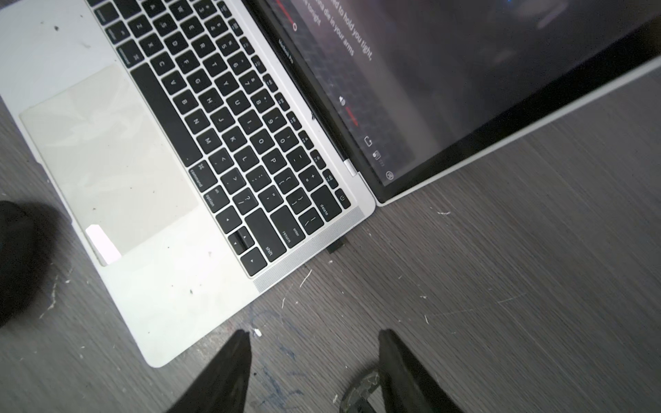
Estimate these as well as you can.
what depth is the wireless mouse receiver at (336, 246) at
In centimeters, please. Leave out the unit.
20
Quick one: depth of the point at (517, 65) (centimeters)? Leave out the unit.
9
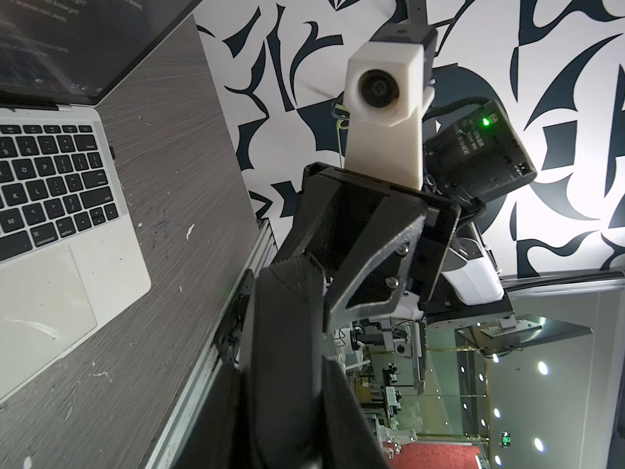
what depth is the wireless mouse receiver at (112, 152) at
In centimeters, please. Leave out the unit.
33
Quick one: depth of the point at (36, 325) (centimeters)? Leave out the unit.
23
